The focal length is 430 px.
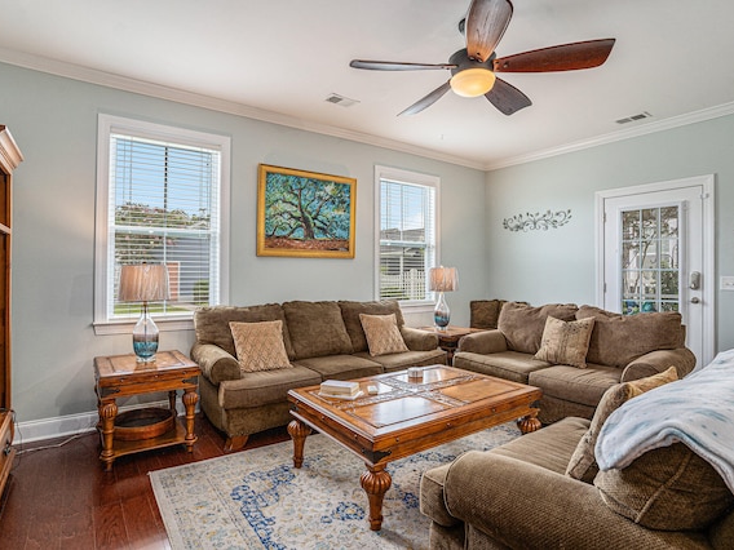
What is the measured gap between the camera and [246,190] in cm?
397

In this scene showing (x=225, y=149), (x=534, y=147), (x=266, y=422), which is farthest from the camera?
(x=534, y=147)

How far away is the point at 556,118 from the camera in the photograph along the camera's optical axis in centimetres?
420

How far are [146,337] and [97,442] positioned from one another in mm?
848

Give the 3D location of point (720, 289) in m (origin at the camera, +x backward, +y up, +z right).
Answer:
(-3.98, -0.14, 3.24)

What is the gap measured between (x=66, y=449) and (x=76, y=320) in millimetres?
909

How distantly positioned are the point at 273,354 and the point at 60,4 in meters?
2.58

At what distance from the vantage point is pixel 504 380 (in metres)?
3.24

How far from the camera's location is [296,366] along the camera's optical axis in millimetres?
3462

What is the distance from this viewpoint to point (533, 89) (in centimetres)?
355

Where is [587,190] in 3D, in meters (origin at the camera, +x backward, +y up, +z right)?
(-4.93, 0.96, 2.51)

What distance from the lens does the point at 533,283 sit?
17.9 feet

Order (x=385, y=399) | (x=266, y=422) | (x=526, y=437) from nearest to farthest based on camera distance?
(x=526, y=437) → (x=385, y=399) → (x=266, y=422)

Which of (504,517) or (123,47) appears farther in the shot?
(123,47)

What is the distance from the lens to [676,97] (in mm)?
3703

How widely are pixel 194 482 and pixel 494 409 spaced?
1.76 m

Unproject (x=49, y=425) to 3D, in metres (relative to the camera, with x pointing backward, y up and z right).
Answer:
(-3.07, -1.09, -2.30)

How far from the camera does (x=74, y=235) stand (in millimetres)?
3179

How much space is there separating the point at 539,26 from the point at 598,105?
159 cm

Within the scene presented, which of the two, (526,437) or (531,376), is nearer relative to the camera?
(526,437)

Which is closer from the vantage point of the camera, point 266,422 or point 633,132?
point 266,422

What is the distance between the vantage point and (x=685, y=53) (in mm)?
2955

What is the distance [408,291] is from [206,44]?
3.38 metres
